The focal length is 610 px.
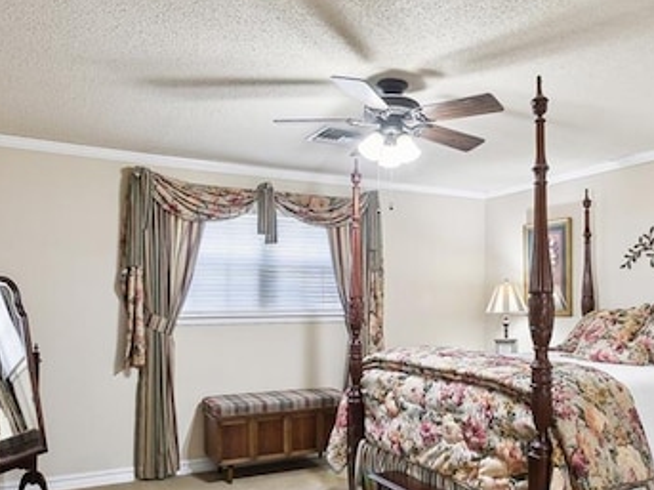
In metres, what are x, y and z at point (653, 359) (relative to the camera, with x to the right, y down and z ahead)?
(2.02, 0.71, 3.58)

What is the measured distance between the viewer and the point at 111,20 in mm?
2631

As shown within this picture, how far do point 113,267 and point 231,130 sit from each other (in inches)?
57.9

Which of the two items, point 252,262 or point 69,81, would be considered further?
point 252,262

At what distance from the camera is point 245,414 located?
15.0 ft

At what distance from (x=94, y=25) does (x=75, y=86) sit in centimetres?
83

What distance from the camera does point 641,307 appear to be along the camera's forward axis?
420 centimetres

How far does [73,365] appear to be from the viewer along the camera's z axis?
455cm

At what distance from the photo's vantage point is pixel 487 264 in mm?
6232

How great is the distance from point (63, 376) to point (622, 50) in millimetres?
4105

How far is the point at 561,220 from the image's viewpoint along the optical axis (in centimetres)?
528

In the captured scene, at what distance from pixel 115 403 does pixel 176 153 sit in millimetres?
1936

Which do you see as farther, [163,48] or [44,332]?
[44,332]

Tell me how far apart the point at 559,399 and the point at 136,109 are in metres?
2.85

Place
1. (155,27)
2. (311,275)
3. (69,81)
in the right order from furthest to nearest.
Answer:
(311,275) > (69,81) > (155,27)

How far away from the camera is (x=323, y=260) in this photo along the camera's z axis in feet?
18.1

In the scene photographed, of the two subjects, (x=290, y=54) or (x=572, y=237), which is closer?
(x=290, y=54)

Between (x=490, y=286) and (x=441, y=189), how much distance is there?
113 centimetres

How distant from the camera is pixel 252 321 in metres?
5.16

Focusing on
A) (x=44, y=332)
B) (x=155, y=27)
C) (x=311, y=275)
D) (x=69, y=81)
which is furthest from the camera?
(x=311, y=275)

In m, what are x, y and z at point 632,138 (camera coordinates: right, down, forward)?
(2.11, -0.73, 4.16)

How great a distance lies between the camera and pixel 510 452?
2.61 m

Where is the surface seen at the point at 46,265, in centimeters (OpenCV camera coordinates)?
(-199, 17, 455)
